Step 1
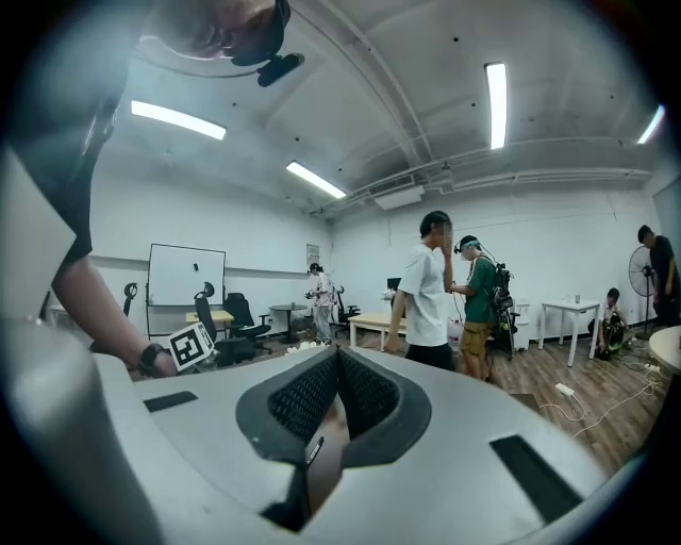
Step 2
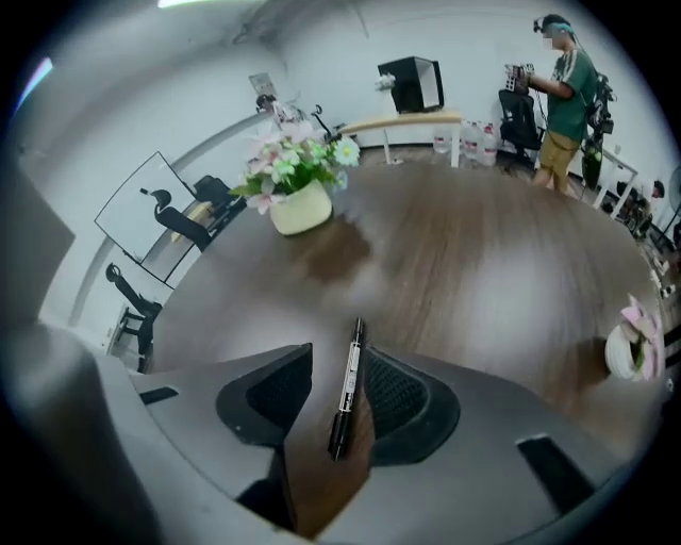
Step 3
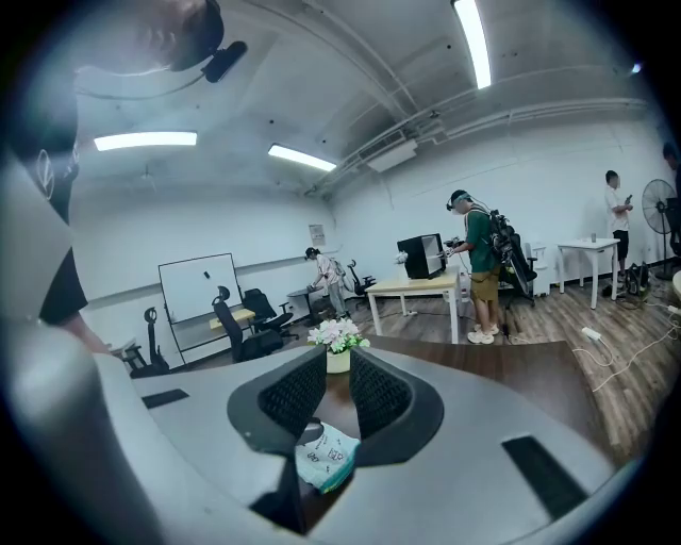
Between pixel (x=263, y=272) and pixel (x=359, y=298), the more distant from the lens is pixel (x=359, y=298).
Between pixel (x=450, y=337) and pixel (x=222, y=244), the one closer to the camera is pixel (x=450, y=337).
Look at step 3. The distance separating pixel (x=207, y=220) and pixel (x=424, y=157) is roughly 4.32m.
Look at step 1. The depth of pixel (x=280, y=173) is 2.85m.
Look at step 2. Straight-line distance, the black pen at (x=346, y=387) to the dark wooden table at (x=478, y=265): 0.20m.
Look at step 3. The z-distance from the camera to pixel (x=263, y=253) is 3.09m.
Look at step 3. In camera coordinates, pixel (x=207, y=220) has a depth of 2.34m.
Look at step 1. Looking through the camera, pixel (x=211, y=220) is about 2.38m away.
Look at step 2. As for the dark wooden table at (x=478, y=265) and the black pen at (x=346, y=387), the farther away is the dark wooden table.
